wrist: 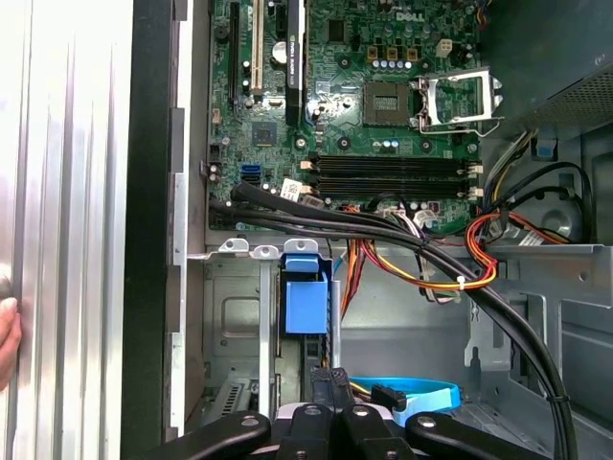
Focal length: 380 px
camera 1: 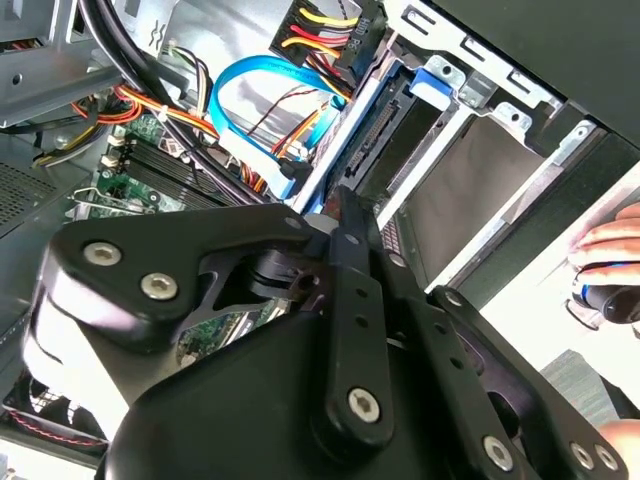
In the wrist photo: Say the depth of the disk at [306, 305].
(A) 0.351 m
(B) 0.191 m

B

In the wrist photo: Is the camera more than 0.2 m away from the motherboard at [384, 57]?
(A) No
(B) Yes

B

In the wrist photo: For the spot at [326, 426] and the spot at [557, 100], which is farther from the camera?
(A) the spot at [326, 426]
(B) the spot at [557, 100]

B

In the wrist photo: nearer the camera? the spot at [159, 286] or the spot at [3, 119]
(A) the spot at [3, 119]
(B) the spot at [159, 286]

B

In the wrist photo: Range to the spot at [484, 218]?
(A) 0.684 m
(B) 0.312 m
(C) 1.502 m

B

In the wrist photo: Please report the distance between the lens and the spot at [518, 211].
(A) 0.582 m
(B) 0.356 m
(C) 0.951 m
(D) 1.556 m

B

